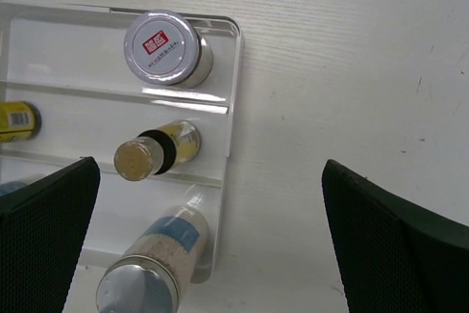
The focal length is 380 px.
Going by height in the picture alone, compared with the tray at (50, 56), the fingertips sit lower.
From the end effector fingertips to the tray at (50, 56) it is 341 mm.
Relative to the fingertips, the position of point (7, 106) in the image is higher.
